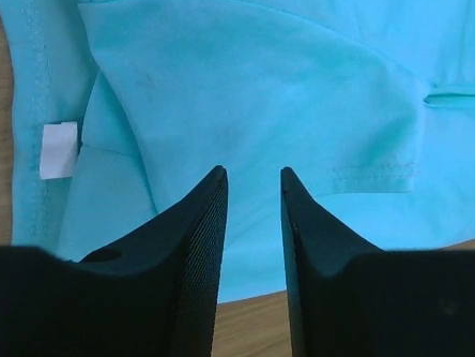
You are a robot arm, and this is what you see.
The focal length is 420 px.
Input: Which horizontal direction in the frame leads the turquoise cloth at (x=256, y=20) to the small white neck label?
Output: left
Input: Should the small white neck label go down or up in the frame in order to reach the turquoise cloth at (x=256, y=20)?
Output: up
